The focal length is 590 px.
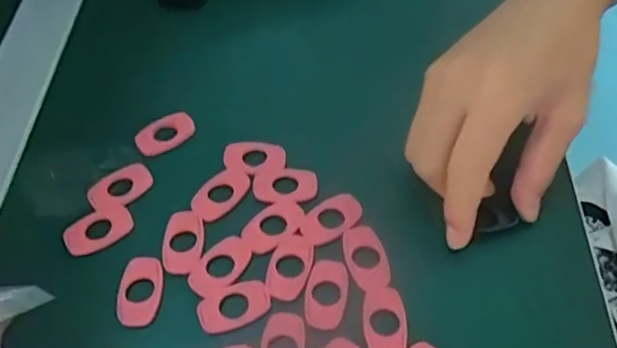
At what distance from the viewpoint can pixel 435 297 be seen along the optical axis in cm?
28.7

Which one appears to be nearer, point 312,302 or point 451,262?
point 312,302

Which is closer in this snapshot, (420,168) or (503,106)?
(503,106)

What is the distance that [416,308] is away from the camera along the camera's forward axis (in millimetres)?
284

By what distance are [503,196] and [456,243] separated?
36mm

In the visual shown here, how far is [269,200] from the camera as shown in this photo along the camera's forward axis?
302mm

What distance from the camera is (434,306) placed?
28.3 centimetres

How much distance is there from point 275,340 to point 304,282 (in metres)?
0.03

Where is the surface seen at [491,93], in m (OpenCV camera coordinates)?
(0.079, -0.035, 0.257)

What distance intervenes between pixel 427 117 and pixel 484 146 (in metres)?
0.03

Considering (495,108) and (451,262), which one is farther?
(451,262)

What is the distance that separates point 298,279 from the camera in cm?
27.5

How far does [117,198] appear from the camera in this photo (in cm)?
30.2

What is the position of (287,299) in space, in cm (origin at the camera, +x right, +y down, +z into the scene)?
(-1.0, 5.7, 27.1)

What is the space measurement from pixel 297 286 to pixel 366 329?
0.122ft

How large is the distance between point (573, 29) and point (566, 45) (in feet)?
0.04

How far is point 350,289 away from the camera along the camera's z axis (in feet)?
0.89

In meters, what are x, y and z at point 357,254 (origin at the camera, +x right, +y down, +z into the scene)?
(0.024, 0.039, 0.283)

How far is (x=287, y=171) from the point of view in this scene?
31.3 centimetres

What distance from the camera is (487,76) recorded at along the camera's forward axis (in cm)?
25.9

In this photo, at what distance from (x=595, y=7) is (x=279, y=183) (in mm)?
181
